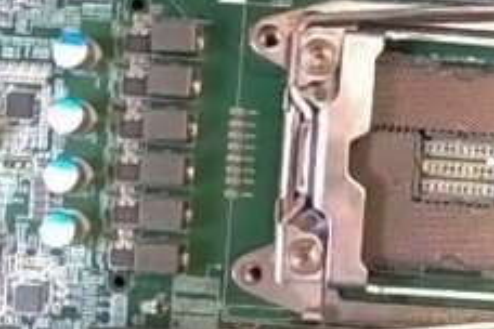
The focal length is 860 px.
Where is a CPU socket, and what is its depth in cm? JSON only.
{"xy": [460, 159], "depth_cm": 20.0}
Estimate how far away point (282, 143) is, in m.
0.198
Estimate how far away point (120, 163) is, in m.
0.201
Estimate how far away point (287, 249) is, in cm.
19.8
